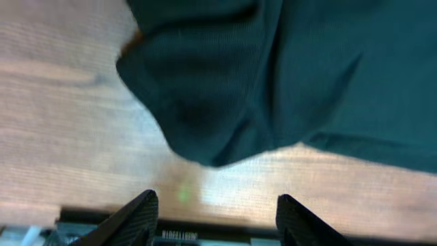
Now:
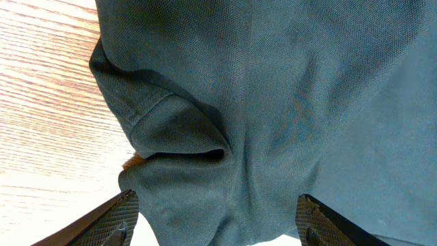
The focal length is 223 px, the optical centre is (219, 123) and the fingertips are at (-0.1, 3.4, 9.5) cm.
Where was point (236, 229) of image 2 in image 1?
[254, 133]
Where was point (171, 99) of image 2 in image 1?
out of view
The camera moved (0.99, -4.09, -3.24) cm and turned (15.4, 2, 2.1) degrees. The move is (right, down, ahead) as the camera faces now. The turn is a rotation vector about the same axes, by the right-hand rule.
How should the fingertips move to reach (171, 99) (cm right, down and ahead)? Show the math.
In image 1: out of view, so can't triangulate
Depth ≈ 16.0 cm
Right of the camera = (x − centre x) × depth ÷ focal length = (171 − 219) × 16.0 ÷ 223 = -3.4 cm
Down from the camera = (y − centre y) × depth ÷ focal length = (99 − 123) × 16.0 ÷ 223 = -1.7 cm
From the fingertips = (right, down, depth) − fingertips = (-3.4, -1.7, 16.0) − (-0.1, 3.4, 9.5) = (-3.3, -5.1, 6.5) cm
If I closed now, would that point be between the fingertips? no
